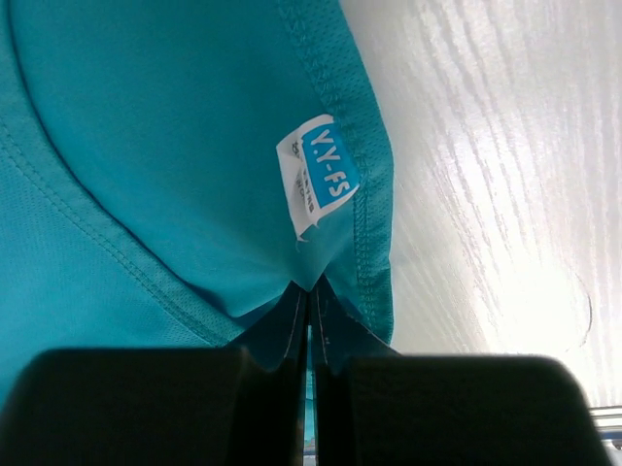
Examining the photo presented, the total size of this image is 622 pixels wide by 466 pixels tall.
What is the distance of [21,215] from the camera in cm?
14.1

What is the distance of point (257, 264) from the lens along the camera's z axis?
0.155 meters

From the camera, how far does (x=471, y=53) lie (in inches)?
3.53

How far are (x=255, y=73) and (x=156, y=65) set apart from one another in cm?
2.7

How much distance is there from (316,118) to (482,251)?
8.3cm

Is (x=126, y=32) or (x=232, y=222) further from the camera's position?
(x=232, y=222)

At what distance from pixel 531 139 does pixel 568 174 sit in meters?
0.021

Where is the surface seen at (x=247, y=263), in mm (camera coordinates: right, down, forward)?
(-27, 10, 155)

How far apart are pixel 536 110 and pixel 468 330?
0.405 feet

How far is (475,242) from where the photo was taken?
0.141m

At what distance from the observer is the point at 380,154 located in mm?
116

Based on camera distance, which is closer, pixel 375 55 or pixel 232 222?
pixel 375 55

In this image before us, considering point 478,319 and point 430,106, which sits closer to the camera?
point 430,106

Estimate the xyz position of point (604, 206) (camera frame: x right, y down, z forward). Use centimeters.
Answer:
(9.8, -1.1, 12.6)

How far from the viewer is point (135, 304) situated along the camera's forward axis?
172 mm

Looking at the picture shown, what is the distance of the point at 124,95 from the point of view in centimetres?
10.9

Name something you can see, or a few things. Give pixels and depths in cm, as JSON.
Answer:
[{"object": "small white-and-blue neck label", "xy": [322, 175], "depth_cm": 11.8}]

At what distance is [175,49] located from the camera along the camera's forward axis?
0.325 ft
